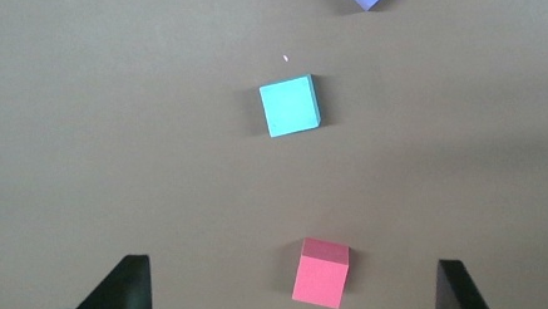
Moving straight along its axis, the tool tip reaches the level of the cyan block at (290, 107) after 41.9 cm.
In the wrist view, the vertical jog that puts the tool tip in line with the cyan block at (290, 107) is 1.8 cm up.
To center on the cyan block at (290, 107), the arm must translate left.
